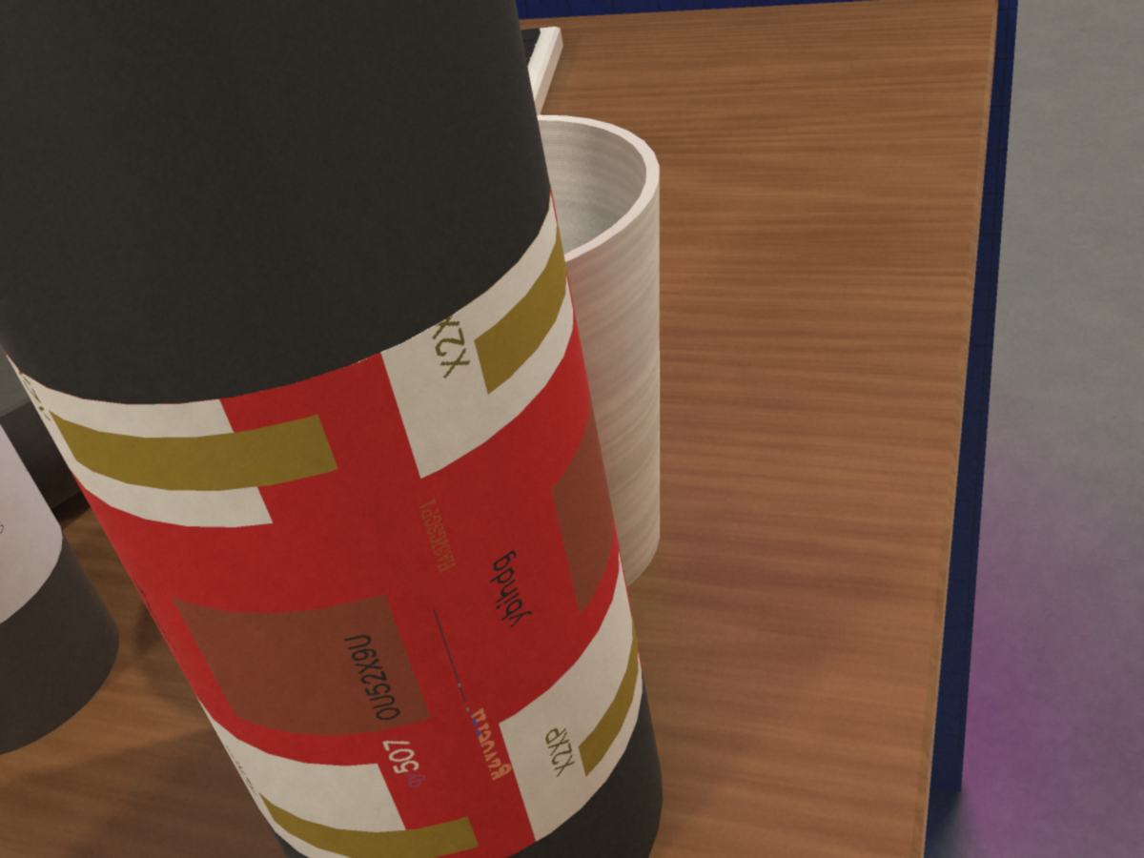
(1) Which is nearer to the camera, would you say: the point at (551, 566) or the point at (325, 500)?
Solution: the point at (325, 500)
(2) Which is nearer to the camera, would you say: the point at (186, 128) or the point at (509, 856)?
Solution: the point at (186, 128)
(3) Which is nearer to the camera, would you say: the point at (289, 203) or the point at (390, 798)?
Solution: the point at (289, 203)
(4) In this picture, how far from the camera is the point at (237, 130)? I need it in cm. No need to be exact.
Solution: 13cm
